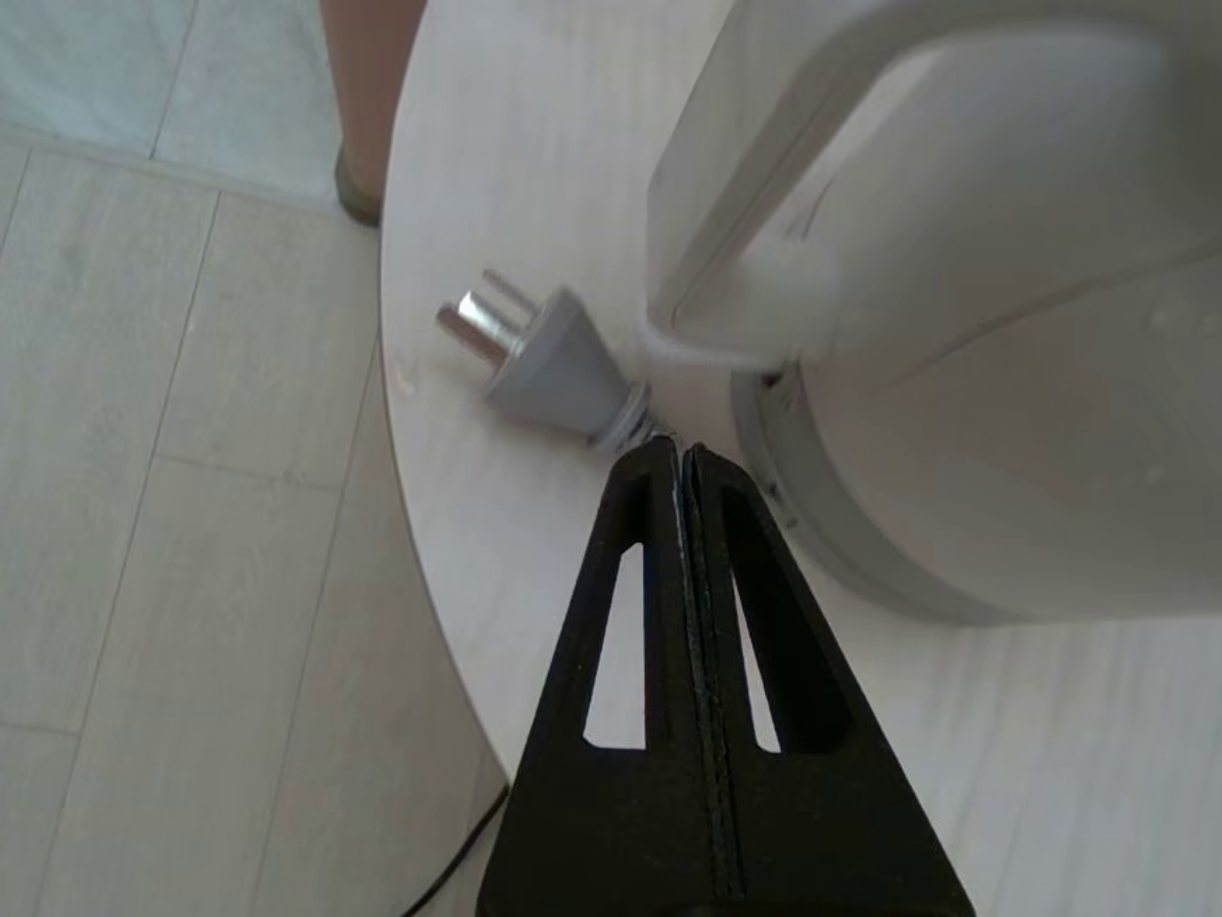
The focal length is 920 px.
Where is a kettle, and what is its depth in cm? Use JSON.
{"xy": [1074, 236], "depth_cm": 14.0}
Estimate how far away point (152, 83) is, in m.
1.031
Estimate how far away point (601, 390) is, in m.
0.245
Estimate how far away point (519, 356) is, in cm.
23.4
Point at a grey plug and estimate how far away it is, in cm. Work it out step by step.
Pixel: (562, 387)
Endpoints: (500, 410), (597, 334)
Apparent size = sqrt((597 - 500)**2 + (410 - 334)**2) = 123 px
Actual size ~ 3.3 cm
Distance from the camera = focal length * actual size / apparent size = 920 * 3.3 / 123 = 24.7 cm
